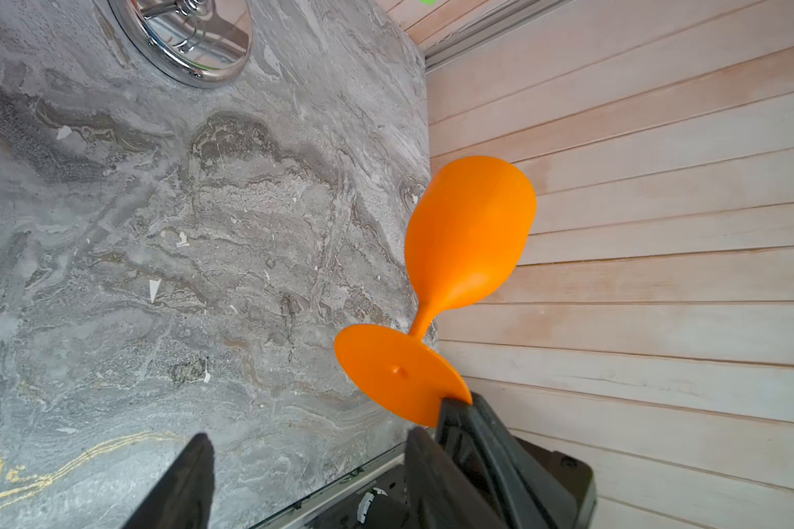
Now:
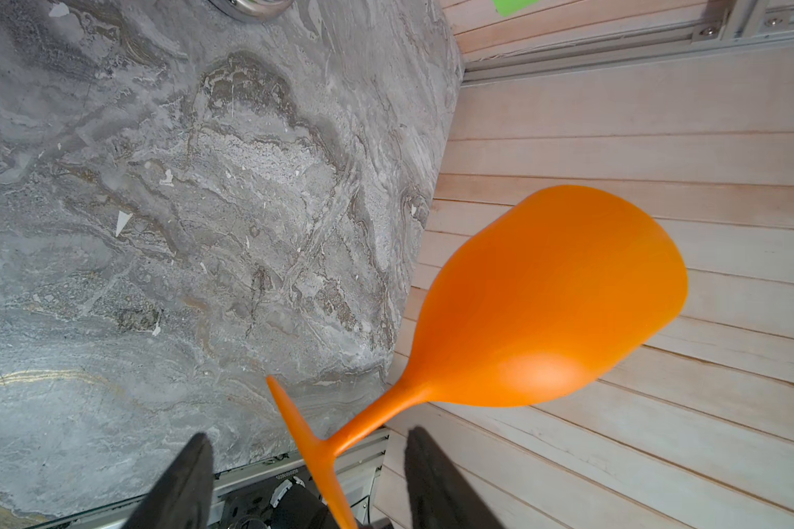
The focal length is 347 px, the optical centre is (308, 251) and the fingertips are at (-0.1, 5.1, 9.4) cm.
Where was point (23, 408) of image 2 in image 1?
[110, 477]
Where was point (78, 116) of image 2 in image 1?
[97, 211]
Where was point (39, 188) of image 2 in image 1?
[81, 280]
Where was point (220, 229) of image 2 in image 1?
[240, 270]
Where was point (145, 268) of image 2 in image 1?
[183, 324]
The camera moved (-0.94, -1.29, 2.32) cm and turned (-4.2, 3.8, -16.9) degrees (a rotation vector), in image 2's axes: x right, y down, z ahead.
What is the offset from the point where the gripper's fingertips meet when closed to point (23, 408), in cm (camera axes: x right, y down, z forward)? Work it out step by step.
Same point in image 1: (110, 477)
Lens distortion: small, but non-square pixels can throw off triangulation
Estimated depth ≈ 24.1 cm
Right of the camera ≈ -19.8 cm
Down from the camera ≈ 10.2 cm
Offset = (right, down, depth) - fingertips = (-19.8, 10.2, 24.1) - (-0.1, 5.1, 9.4) = (-19.7, 5.1, 14.7) cm
Between the fingers? no
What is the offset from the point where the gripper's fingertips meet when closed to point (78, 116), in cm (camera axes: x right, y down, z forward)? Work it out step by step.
Same point in image 1: (97, 211)
Lens distortion: small
With the camera's turn undone = (97, 211) rotated by (4.2, -3.8, 16.9) degrees = (86, 116)
Disparity in x = 86 - 78 = 8 px, too small to triangulate
Estimated depth ≈ 23.8 cm
Right of the camera ≈ -15.8 cm
Down from the camera ≈ -8.7 cm
Offset = (right, down, depth) - fingertips = (-15.8, -8.7, 23.8) - (-0.1, 5.1, 9.4) = (-15.7, -13.8, 14.4) cm
Between the fingers? no
